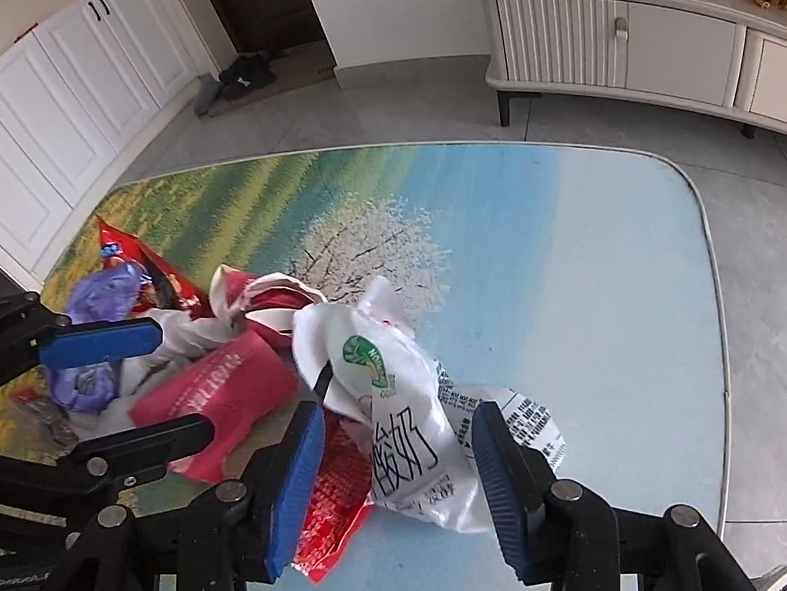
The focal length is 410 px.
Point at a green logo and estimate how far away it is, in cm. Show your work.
Location: (357, 351)
Opposite edges: (346, 340), (389, 379)
Span in the image = √((389 − 346)² + (379 − 340)²) = 58 px
Real span ≈ 1.9 cm
Distance = focal length × real span / span in the image = 410 × 1.9 / 58 = 13.4 cm
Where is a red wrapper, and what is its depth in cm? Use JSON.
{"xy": [338, 508], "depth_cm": 13.9}
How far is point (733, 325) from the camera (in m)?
0.56
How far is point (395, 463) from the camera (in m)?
0.12
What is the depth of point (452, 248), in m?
0.20
